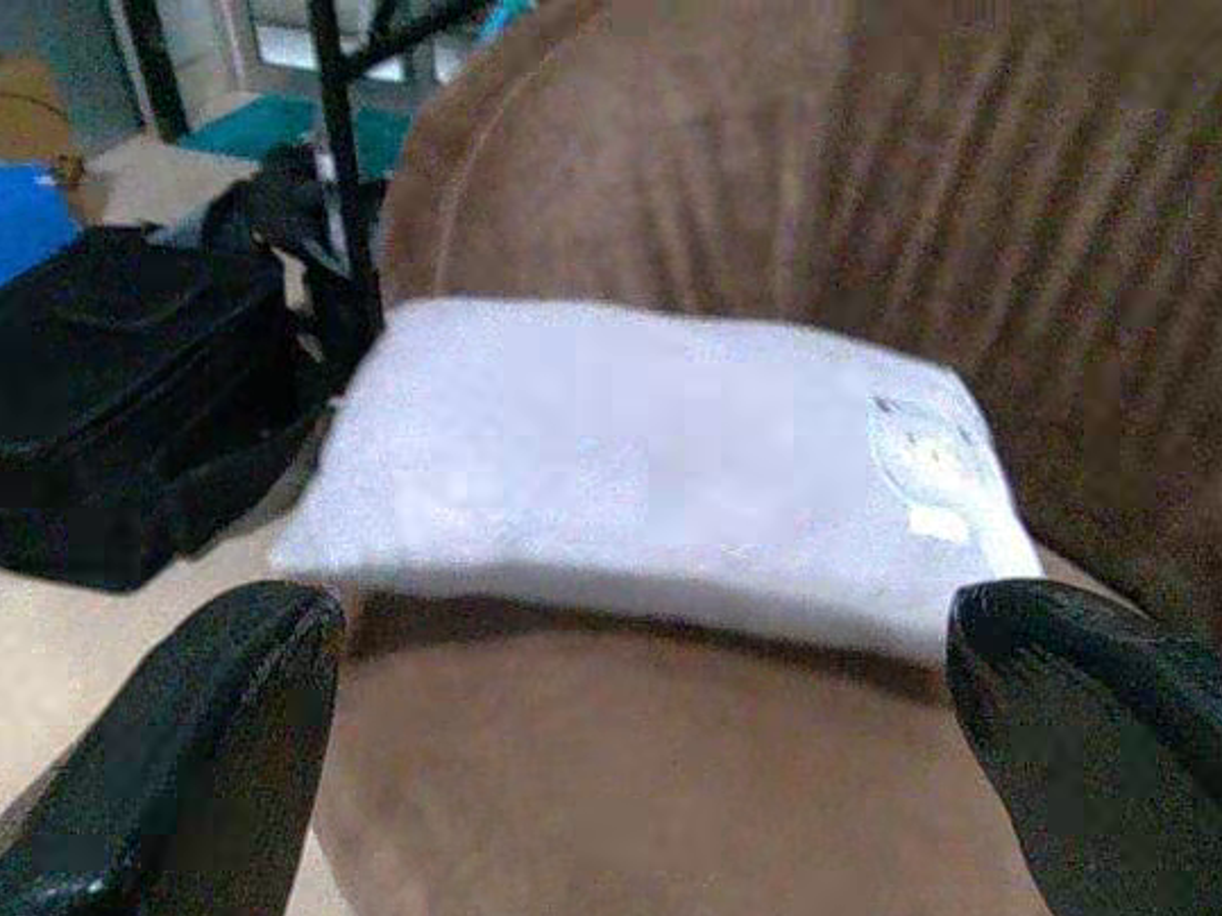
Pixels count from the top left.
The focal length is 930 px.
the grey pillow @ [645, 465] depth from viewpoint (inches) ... 19.5
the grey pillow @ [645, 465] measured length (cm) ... 38.4
